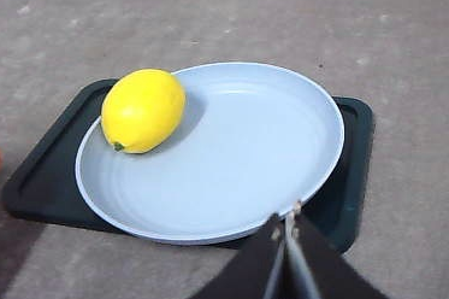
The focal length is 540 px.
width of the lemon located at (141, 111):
2.8 inches.
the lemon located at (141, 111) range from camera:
15.8 inches.
